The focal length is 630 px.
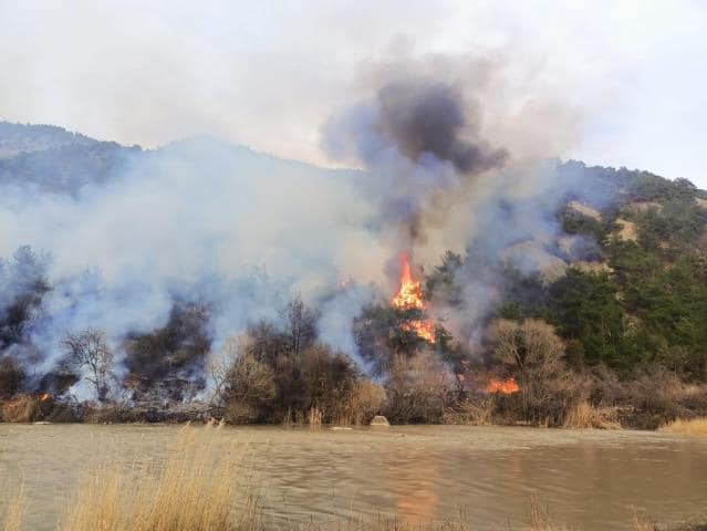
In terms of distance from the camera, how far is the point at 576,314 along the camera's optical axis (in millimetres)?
52312

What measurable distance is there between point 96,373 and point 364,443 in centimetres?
1810

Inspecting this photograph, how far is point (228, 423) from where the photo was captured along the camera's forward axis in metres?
33.6

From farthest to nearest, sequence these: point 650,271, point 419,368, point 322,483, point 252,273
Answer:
1. point 650,271
2. point 252,273
3. point 419,368
4. point 322,483

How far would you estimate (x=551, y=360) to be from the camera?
41.0 metres

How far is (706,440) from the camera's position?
29.4 metres

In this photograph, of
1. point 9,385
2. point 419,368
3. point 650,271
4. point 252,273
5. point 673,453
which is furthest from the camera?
point 650,271

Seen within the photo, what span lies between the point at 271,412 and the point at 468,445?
552 inches

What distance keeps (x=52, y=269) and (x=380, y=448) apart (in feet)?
95.5

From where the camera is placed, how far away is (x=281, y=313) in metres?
41.8

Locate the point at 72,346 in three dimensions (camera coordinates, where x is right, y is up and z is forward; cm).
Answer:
(-1568, -454, 3506)

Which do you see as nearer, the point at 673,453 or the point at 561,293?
the point at 673,453

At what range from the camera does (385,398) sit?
37812 mm

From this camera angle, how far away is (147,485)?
8.40 meters

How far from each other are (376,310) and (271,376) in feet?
46.5

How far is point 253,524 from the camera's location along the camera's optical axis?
9422mm

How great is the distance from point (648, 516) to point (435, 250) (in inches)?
2066

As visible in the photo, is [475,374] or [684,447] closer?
[684,447]

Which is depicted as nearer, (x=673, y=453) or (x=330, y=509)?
(x=330, y=509)

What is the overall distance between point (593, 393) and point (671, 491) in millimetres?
30436

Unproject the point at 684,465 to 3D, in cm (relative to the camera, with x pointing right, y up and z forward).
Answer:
(1026, -620, 1950)

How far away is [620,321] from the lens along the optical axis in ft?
175

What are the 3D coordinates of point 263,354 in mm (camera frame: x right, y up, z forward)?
(-5191, -5159, 36406)
